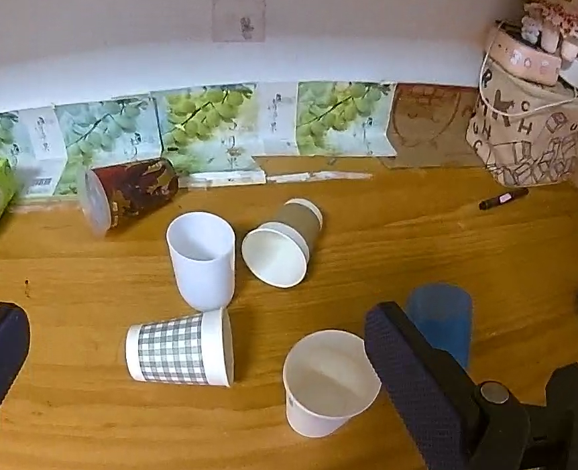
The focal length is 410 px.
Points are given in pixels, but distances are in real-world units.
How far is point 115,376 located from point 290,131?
1.436 feet

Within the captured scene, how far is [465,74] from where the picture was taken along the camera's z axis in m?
0.603

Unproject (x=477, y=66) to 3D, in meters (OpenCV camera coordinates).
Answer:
(0.328, -0.261, 0.596)

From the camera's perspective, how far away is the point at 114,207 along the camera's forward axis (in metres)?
0.437

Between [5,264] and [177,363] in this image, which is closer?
[177,363]

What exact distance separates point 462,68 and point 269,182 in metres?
0.373

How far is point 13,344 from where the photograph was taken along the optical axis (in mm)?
88

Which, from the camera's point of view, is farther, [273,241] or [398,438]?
[273,241]

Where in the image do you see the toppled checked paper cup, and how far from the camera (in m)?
[180,348], 0.317 m

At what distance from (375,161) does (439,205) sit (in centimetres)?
12.5

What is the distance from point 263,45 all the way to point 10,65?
1.215 feet

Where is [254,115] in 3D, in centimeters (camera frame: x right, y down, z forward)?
(-4.8, -17.7, 59.6)

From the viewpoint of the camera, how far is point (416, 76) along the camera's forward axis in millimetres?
594

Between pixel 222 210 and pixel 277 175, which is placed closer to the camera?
pixel 222 210

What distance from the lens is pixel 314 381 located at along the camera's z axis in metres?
0.286

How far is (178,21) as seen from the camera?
1.549 feet

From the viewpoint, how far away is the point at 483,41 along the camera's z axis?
0.564 meters

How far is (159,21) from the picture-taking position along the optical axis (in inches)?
18.42
